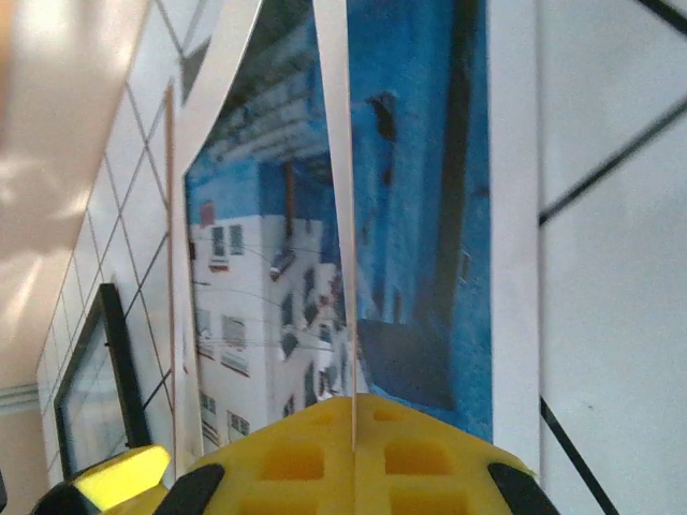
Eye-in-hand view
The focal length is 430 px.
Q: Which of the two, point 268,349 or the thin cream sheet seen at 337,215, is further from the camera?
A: Point 268,349
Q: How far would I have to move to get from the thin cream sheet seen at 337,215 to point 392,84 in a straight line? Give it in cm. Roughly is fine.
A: 7 cm
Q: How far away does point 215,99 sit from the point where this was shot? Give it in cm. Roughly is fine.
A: 31 cm
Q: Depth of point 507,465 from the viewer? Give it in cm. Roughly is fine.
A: 6 cm
